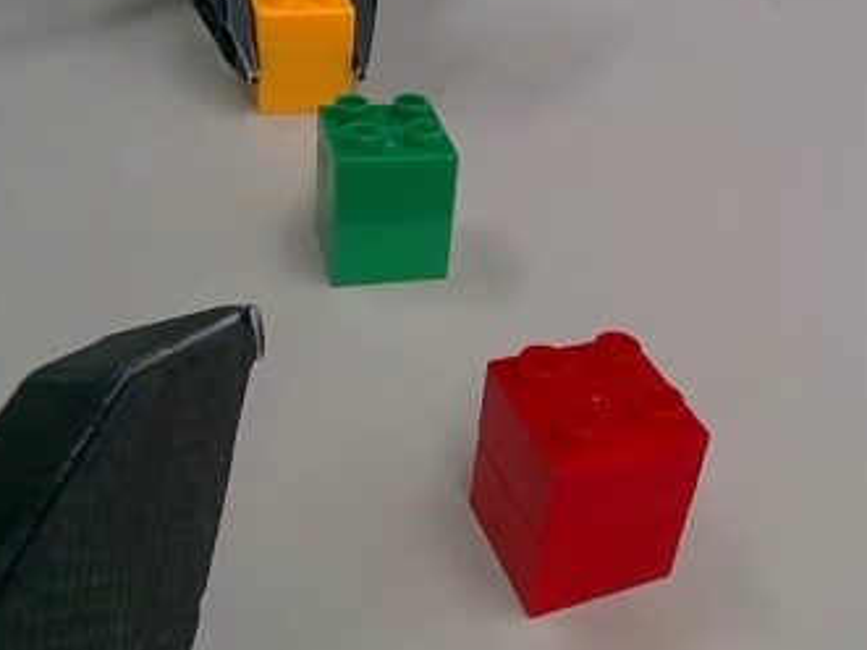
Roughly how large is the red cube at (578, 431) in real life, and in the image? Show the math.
Real span ≈ 4.8 cm
Opposite edges: (552, 347), (626, 588)
Apparent span = √((626 - 552)² + (588 - 347)²) = 252 px
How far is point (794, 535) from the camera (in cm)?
21.6
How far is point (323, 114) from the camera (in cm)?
26.7
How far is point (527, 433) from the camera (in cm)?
18.1
